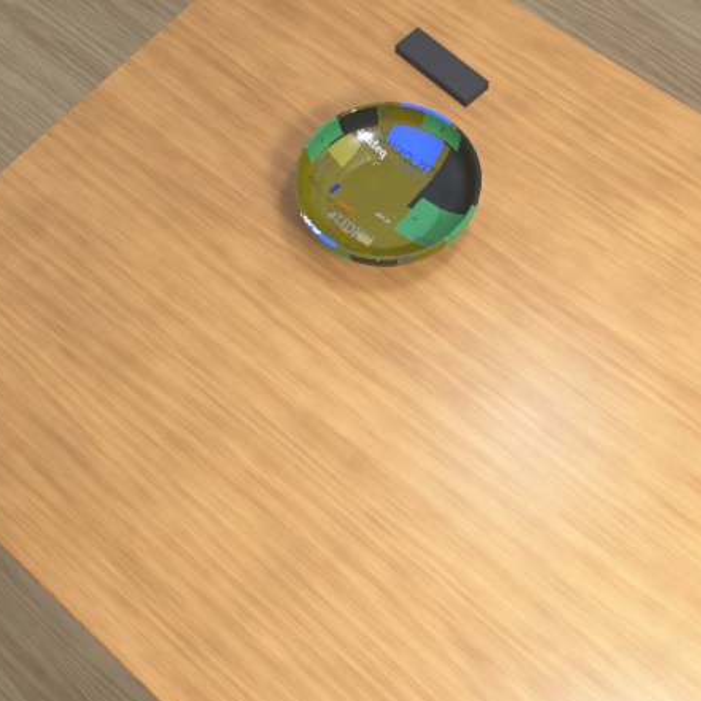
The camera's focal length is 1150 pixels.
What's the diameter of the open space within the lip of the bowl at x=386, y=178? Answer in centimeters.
16
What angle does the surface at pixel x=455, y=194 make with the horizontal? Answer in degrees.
32
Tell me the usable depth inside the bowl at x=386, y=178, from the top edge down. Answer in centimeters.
4
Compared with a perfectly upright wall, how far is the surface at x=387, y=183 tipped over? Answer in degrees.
90
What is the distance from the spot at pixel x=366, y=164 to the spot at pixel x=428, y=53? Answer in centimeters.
14
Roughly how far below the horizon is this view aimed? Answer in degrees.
64
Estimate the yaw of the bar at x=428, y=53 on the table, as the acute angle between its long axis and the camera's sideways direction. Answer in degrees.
47
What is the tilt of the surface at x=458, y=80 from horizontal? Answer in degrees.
1
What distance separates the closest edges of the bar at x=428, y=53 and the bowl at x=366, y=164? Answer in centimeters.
5
